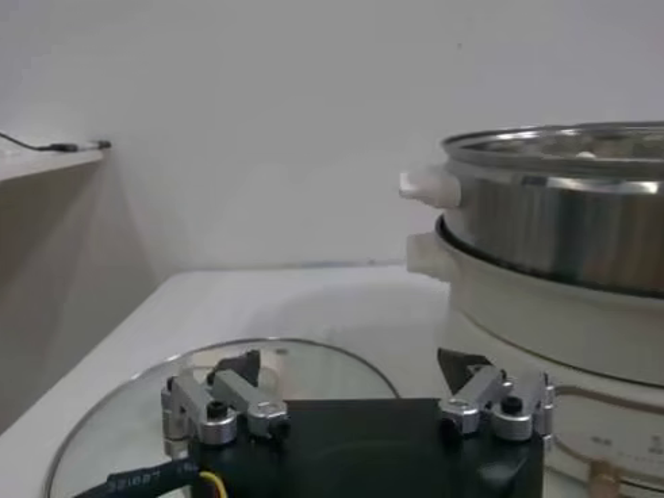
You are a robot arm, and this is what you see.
[request] How far is the point at (x=561, y=398) away from the point at (x=580, y=298)? Use mm. Roughly is fine. Return JSON.
[reply] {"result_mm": 71}
[request] What is the depth value of the point at (x=529, y=179)? Use mm. Roughly is fine. Return JSON.
[reply] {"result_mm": 265}
[request] From where this photo was taken, how far away is the point at (x=580, y=298)? Use mm. Roughly is fine. Return JSON.
[reply] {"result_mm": 258}
[request] what is distance of the point at (x=39, y=330) to the camera
Use mm. Roughly is fine. Return JSON.
[reply] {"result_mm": 796}
[request] i need the depth for the point at (x=436, y=334)
Use mm. Roughly is fine. Return JSON.
[reply] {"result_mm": 505}
[request] Depth reading at the point at (x=586, y=421)? Use mm. Roughly is fine. Return JSON.
[reply] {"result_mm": 276}
[request] dist the point at (x=436, y=334) to the point at (x=529, y=179)? Use mm. Roughly is fine. Return JSON.
[reply] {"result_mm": 277}
